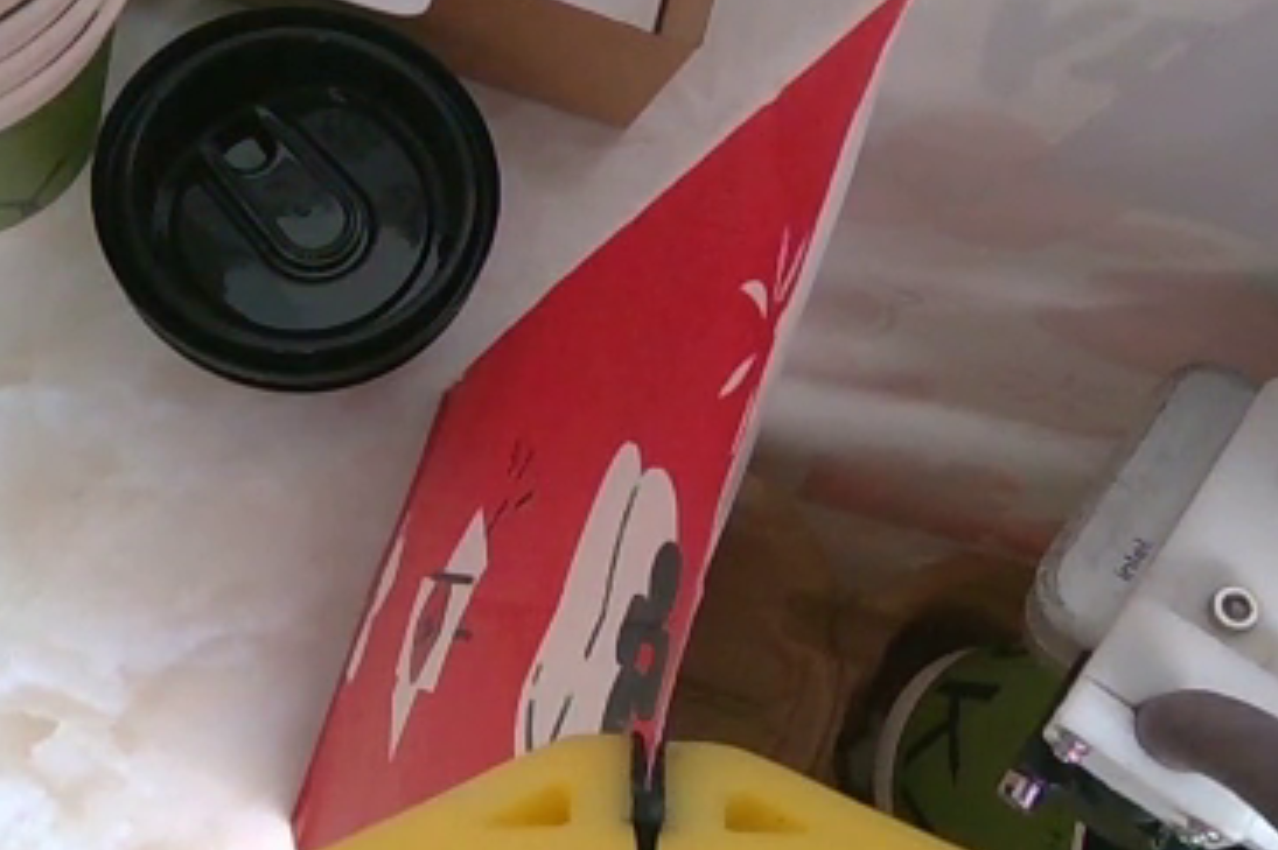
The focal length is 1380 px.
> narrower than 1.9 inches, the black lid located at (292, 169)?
No.
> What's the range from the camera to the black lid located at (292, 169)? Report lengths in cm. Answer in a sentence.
The camera sees the black lid located at (292, 169) at a depth of 32.8 centimetres.
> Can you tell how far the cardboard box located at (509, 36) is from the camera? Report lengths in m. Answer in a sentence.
Seen from the camera, the cardboard box located at (509, 36) lies at a depth of 0.335 metres.
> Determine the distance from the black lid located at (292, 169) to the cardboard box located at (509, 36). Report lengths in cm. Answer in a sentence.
The black lid located at (292, 169) and the cardboard box located at (509, 36) are 6.1 centimetres apart.
